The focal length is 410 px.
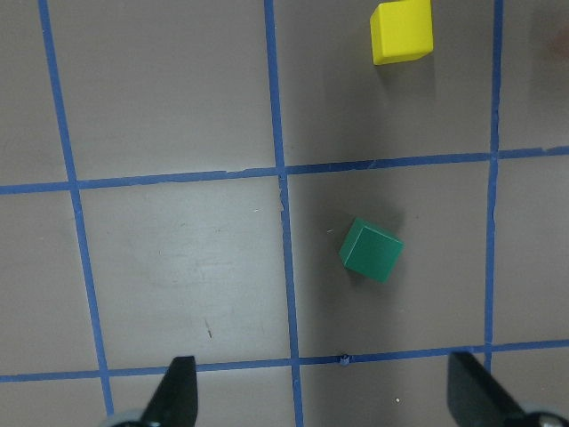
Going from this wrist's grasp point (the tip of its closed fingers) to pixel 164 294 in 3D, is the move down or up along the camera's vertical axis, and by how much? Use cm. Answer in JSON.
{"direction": "down", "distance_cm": 3.7}

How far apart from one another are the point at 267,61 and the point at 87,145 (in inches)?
8.69

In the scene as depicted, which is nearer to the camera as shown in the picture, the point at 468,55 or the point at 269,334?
the point at 468,55

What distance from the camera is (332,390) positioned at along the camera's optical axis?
1.712ft

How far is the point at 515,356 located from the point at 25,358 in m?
0.611

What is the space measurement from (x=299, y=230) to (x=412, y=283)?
0.496 ft

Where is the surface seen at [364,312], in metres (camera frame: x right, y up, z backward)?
(0.095, -0.119, -0.502)

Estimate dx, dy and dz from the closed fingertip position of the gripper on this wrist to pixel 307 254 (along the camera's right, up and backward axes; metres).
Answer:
(0.012, 0.011, -0.327)

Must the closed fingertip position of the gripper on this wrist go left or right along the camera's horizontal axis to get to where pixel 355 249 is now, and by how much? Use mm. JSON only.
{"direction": "right", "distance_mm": 60}

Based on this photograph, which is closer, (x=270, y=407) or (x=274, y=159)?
(x=274, y=159)

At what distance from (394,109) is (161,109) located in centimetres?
25.7

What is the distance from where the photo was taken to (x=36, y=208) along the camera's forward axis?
47.6cm

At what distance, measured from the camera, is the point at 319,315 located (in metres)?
0.502

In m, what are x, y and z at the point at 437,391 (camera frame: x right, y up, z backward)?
(0.192, -0.224, -0.523)

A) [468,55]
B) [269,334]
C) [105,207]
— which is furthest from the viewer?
[269,334]

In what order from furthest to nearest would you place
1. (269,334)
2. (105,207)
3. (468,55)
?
(269,334) → (105,207) → (468,55)

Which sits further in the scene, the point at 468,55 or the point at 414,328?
the point at 414,328

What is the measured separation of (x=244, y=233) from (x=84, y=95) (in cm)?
23.2

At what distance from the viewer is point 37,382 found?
0.519 m

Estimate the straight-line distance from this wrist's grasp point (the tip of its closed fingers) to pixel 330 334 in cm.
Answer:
36.1

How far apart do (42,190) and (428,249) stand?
453 mm

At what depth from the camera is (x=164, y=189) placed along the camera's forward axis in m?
0.472

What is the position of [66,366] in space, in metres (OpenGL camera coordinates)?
(-0.276, -0.190, -0.515)

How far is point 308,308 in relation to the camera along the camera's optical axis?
50.0cm

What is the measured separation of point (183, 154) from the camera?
0.464 m

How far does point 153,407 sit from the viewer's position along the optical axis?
0.369 feet

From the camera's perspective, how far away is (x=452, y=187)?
47.2cm
